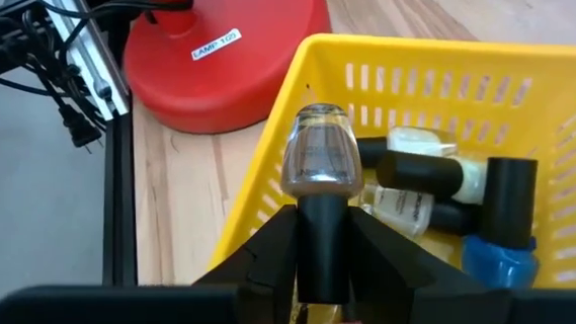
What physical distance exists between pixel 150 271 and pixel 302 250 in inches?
4.68

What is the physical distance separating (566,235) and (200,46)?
0.205 meters

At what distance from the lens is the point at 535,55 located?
116mm

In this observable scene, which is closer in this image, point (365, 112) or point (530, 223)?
point (530, 223)

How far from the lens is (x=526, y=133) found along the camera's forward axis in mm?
136

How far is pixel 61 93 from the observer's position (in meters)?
0.253

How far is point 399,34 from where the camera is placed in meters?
0.210

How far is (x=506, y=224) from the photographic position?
109 millimetres

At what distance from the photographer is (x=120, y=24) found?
0.797 feet

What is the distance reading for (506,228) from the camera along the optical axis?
109 millimetres

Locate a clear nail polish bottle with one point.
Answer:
[320,157]

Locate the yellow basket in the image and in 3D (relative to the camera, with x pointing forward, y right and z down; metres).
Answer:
[427, 66], at (0.135, 0.058, -0.040)

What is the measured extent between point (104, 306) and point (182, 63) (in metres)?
0.195

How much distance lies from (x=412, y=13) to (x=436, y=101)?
101 millimetres

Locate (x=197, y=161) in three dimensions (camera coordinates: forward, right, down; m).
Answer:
(0.201, -0.055, 0.000)

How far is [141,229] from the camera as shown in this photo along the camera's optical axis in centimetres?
19.0

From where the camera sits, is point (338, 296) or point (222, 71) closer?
point (338, 296)

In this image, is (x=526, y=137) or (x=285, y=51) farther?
(x=285, y=51)

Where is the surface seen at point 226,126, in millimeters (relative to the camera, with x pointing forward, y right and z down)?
(200, -38, -22)
